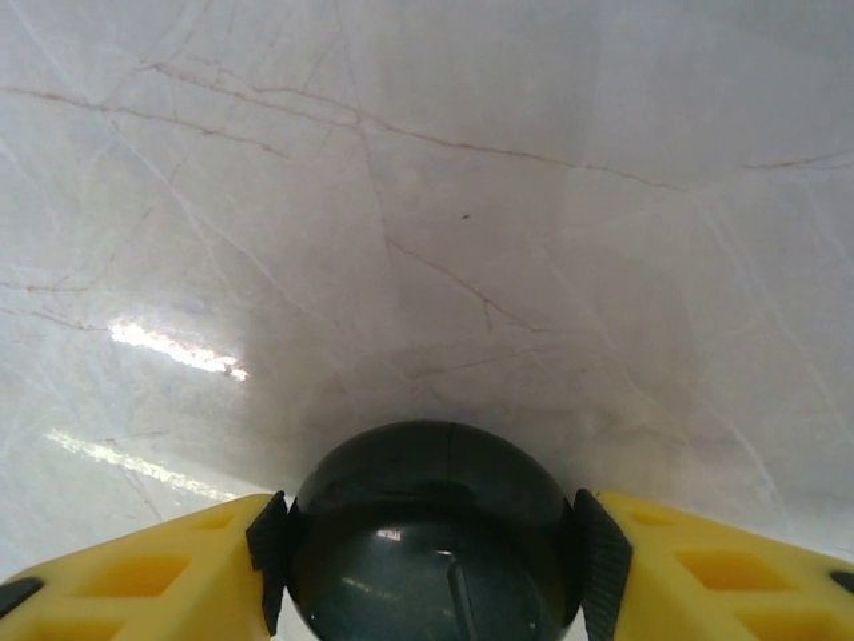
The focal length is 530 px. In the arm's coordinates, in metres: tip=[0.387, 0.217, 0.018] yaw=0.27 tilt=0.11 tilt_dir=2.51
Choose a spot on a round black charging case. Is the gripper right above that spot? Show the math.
Round black charging case: pixel (427, 488)
Spot straight below the gripper: (429, 520)
Offset right in the picture: about 0.000 m
Offset up in the picture: about 0.016 m
Picture right, in the arm's axes = (cos(yaw), sin(yaw)) = (cos(0.27), sin(0.27)) = (0.964, 0.267)
Picture up, in the arm's axes = (-sin(yaw), cos(yaw)) = (-0.267, 0.964)
Move = offset right * picture right + offset up * picture up = 0.000 * (0.964, 0.267) + 0.016 * (-0.267, 0.964) = (-0.004, 0.015) m
New position = tip + move = (0.387, 0.217) + (-0.004, 0.015) = (0.383, 0.232) m
Distance to move = sqrt((-0.004)^2 + 0.015^2) = 0.016 m
Lined up (within 0.02 m)? 0.016 < 0.02, so yes
